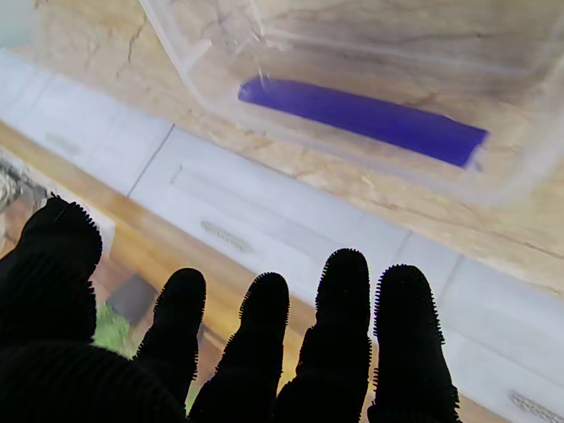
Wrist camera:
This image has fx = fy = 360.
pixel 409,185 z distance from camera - 32.8 cm
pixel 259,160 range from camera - 45.4 cm
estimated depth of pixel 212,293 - 40.6 cm
